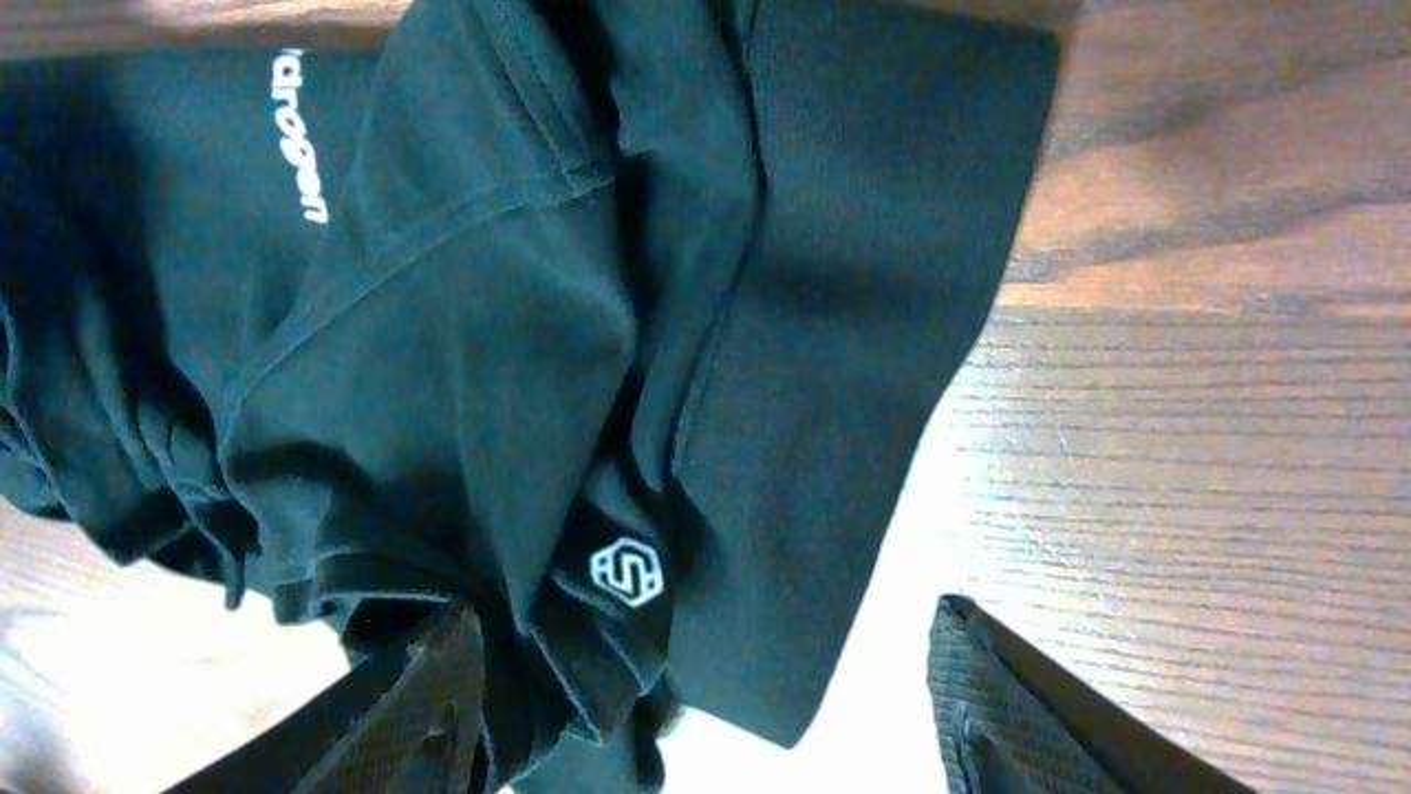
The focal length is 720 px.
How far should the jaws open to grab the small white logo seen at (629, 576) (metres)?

0.016 metres

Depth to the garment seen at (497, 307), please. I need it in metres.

0.187 metres

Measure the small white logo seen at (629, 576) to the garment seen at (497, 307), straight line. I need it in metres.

0.077 metres

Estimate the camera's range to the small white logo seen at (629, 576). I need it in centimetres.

17.9 centimetres

